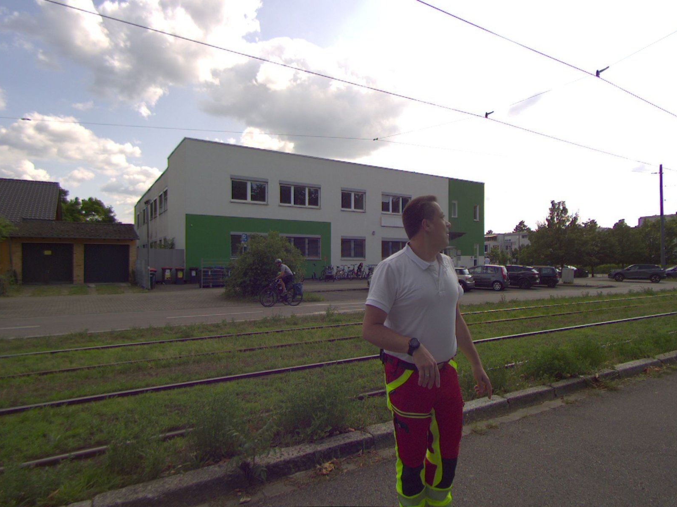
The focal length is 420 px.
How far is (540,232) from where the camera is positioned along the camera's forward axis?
1703 inches

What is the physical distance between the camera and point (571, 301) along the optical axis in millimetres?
13707

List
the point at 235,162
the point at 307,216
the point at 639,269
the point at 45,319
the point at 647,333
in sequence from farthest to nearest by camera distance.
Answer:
the point at 639,269, the point at 307,216, the point at 235,162, the point at 45,319, the point at 647,333

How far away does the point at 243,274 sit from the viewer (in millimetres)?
17990

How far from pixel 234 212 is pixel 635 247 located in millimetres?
47910

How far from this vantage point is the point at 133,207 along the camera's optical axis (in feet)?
173

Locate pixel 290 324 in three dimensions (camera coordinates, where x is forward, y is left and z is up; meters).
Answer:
(9.39, 1.09, -1.54)

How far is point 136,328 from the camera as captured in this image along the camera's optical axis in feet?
27.6

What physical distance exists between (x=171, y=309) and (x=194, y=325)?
17.8 ft

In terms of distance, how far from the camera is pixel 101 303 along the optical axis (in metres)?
15.7

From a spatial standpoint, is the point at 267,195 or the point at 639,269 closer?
the point at 267,195

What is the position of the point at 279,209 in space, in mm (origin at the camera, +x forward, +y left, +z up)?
(30876, 4389, 3122)

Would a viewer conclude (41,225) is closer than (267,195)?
Yes

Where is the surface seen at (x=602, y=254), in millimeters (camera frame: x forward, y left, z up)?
(45905, -29271, -137)

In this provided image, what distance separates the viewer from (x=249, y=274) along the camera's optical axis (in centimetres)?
1776

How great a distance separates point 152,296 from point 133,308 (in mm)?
4130

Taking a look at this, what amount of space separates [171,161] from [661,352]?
30.7 metres

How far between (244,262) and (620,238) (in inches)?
1988

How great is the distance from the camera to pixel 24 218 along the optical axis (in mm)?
25625

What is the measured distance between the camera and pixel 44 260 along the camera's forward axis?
23.7 metres

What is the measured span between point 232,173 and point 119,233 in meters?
8.07

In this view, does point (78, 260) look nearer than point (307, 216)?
Yes

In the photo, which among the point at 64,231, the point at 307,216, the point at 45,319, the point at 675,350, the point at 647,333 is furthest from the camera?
the point at 307,216
